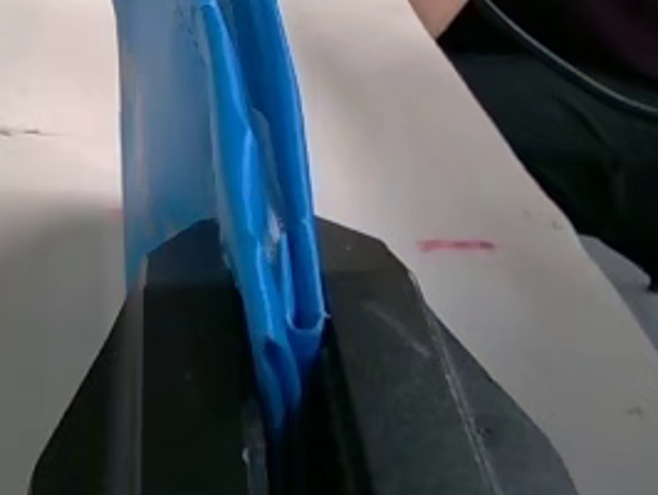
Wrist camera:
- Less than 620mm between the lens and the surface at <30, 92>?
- yes
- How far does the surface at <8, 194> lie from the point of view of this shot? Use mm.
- 237mm
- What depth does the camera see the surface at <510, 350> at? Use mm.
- 231mm
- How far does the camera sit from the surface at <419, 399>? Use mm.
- 67mm
